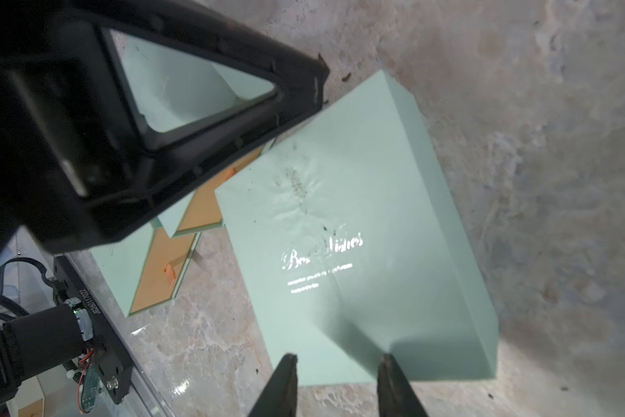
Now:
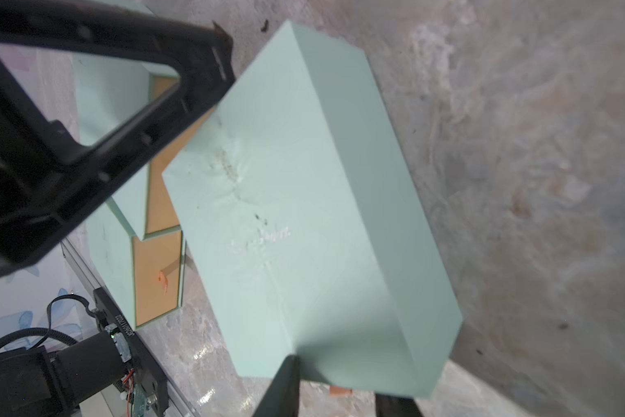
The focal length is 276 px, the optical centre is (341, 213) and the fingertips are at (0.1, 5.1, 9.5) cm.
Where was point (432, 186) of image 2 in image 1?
[478, 257]
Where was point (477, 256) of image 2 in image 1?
[505, 321]
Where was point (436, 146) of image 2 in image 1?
[489, 228]
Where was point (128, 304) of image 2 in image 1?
[128, 290]
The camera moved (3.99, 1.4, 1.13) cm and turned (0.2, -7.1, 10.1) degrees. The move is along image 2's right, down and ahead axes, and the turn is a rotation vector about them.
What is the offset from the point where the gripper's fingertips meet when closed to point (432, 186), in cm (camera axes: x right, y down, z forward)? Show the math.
In image 1: (478, 257)
Lens distortion: small
Without the rotation = (478, 257) rotated by (-0.2, 7.1, -10.1) degrees = (530, 232)
Parallax in x = 530 - 432 = 98 px
Pixels from centre = 530 - 341 = 189 px
Depth = (focal length * move right - pixels from centre * move ahead) / parallax = (276 * 3.99 - 189 * 1.13) / 98 = (1101.24 - 213.57) / 98 = 887.67 / 98 = 9.1 cm
Right of the camera = (x - centre x) * depth / focal length = (432 - 341) * 9.1 / 276 = 3.0 cm
Down from the camera = (y - centre y) * depth / focal length = (186 - 213) * 9.1 / 276 = -0.9 cm
Offset = (right, down, depth) - fingertips = (3.0, -0.9, 9.1) - (0.1, 5.1, 9.5) = (2.9, -6.0, -0.4) cm
Would closing now pinch that exact spot? no
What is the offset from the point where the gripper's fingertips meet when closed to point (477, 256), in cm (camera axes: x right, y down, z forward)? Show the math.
In image 1: (505, 321)
Lens distortion: small
Without the rotation = (505, 321) rotated by (-0.2, 7.1, -10.1) degrees = (574, 296)
Parallax in x = 574 - 477 = 97 px
Pixels from centre = 574 - 341 = 233 px
Depth = (focal length * move right - pixels from centre * move ahead) / parallax = (276 * 3.99 - 233 * 1.13) / 97 = (1101.24 - 263.29) / 97 = 837.95 / 97 = 8.6 cm
Right of the camera ≈ 4.3 cm
Down from the camera ≈ 1.2 cm
Offset = (right, down, depth) - fingertips = (4.3, 1.2, 8.6) - (0.1, 5.1, 9.5) = (4.2, -3.9, -0.9) cm
Would closing now pinch that exact spot? no
